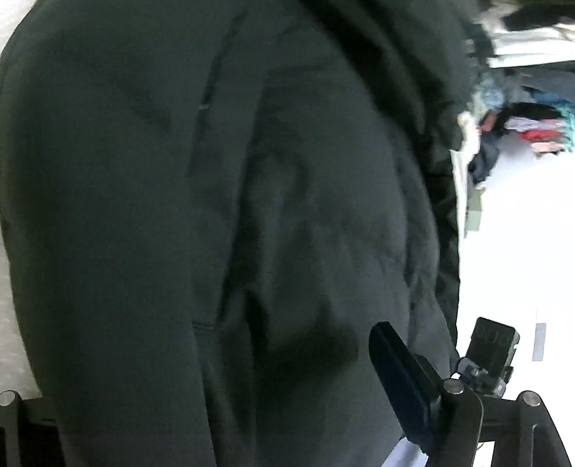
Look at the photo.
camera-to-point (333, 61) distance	19.2cm
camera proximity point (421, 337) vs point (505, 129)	point (421, 337)
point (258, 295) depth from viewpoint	11.2cm
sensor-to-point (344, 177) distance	16.7cm
